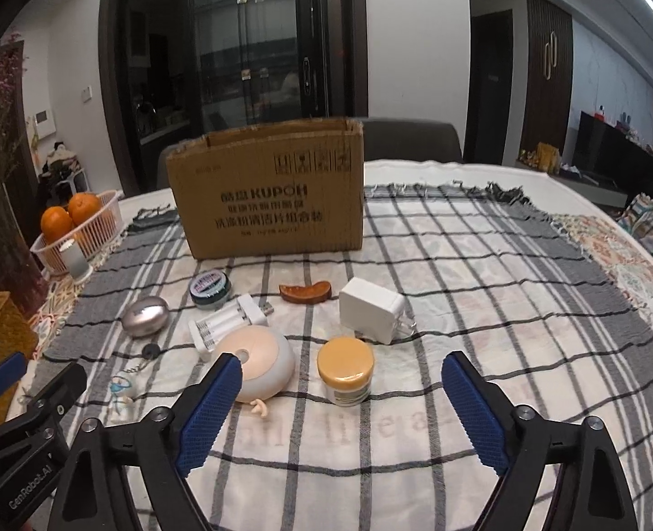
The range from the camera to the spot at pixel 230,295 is 0.31 m.
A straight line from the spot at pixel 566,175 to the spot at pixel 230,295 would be 3.05 m long.
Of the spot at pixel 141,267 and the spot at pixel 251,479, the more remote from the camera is the spot at pixel 141,267.
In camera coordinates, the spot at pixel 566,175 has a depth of 1.87 m.
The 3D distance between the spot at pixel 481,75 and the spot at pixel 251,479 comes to 3.80 m.
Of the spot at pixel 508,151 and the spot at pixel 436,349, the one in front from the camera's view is the spot at pixel 436,349.
